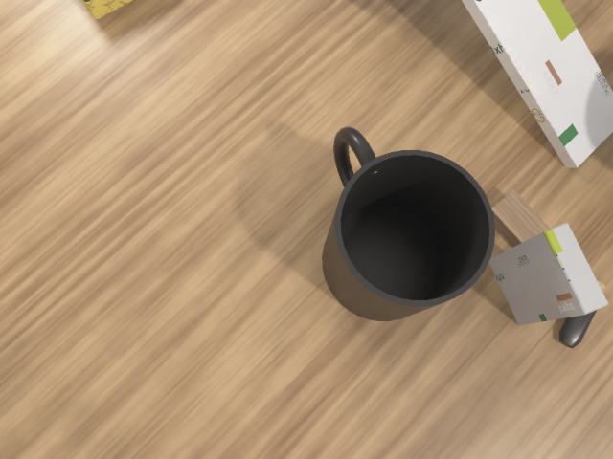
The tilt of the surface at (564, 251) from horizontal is 0°.
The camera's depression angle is 77°.
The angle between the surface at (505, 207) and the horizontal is 0°.
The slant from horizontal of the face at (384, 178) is 90°.
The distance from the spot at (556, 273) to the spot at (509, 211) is 86mm.
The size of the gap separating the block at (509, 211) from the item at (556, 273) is 6mm.
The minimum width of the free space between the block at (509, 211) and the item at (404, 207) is 40mm.
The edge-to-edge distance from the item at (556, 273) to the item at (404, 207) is 33mm.
